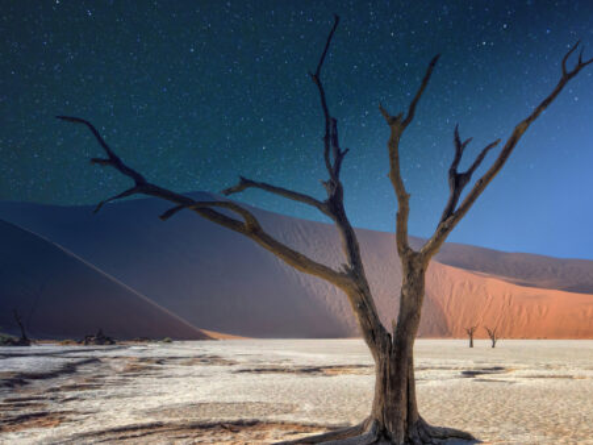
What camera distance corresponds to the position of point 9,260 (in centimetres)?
4288

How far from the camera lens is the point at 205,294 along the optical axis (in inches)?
2503

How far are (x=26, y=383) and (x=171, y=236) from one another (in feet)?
211

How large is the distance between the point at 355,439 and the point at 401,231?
1905mm

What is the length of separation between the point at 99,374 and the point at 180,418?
21.0 feet

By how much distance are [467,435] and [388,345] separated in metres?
1.42

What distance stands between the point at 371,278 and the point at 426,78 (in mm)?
72700

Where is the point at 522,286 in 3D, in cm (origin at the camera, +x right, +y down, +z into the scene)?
(2998, 847, 6507)

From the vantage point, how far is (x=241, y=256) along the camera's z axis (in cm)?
7146

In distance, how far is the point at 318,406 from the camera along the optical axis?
7182 mm

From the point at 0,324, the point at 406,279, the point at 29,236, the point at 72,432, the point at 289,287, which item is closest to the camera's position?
the point at 406,279

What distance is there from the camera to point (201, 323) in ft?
194

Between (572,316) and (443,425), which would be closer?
(443,425)

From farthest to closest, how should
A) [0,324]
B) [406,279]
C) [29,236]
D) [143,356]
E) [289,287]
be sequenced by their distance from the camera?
[289,287] > [29,236] > [0,324] > [143,356] > [406,279]

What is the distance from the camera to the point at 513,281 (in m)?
72.6

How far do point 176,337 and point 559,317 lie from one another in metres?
39.6

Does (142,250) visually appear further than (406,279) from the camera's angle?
Yes

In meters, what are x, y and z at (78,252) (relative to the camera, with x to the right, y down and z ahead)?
(-27.56, 3.76, 66.14)

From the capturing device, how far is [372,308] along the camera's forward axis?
15.4ft

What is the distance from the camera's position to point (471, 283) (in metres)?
68.8

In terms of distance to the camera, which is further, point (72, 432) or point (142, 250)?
point (142, 250)

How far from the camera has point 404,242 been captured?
464 cm

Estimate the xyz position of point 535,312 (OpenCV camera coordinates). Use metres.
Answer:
(27.16, 10.24, 55.62)
